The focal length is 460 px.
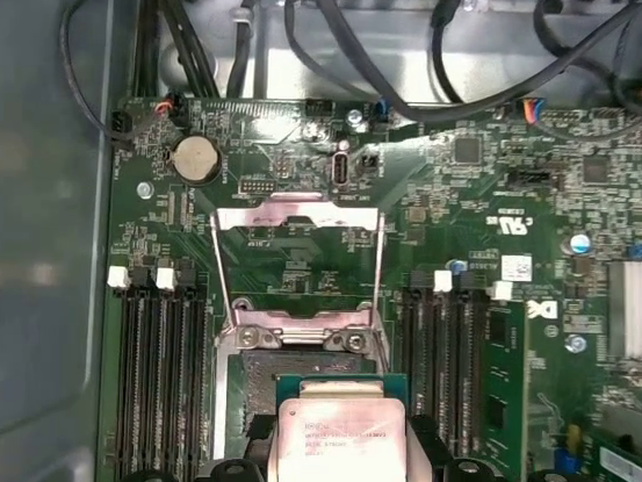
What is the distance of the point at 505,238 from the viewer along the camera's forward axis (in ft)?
0.68

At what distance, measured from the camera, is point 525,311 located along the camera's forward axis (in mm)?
171

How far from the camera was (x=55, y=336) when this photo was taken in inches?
6.79

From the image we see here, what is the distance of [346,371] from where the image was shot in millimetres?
198

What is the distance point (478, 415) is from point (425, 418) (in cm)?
5.6

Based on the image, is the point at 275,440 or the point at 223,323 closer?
the point at 275,440

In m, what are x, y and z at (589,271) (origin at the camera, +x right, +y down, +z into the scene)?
(0.118, 0.013, 0.202)

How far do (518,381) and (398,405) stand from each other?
0.05m

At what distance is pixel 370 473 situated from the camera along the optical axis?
0.494ft

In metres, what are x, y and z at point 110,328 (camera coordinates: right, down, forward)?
(-0.093, 0.039, 0.202)

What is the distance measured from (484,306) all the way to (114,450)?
0.17m

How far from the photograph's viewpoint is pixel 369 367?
200 millimetres

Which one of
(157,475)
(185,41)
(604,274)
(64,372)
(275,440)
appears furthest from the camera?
(185,41)

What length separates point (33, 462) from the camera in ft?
0.52

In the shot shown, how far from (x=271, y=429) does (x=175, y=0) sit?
201 millimetres

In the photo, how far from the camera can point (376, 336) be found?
199 mm

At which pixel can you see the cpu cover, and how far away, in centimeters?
(297, 217), 20.5 centimeters
